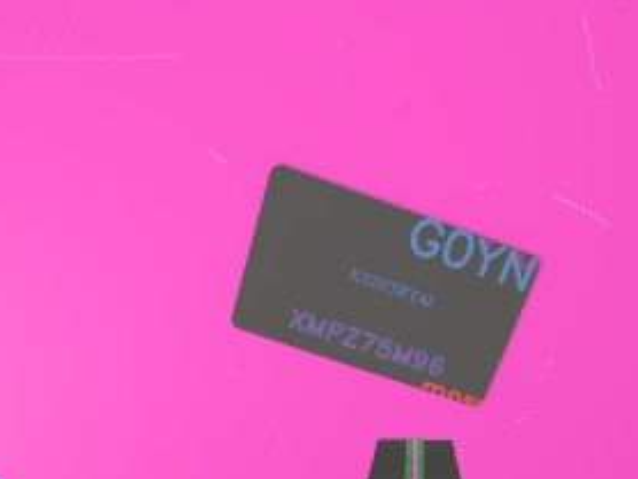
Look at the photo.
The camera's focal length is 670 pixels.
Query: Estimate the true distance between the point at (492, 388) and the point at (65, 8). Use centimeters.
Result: 16.6 cm.
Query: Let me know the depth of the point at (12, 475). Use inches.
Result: 9.7 in.
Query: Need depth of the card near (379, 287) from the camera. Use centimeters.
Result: 20.9 cm.
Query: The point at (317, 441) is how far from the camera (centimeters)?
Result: 22.4 cm.
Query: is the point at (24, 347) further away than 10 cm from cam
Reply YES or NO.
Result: YES.
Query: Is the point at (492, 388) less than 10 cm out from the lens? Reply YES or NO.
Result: NO.
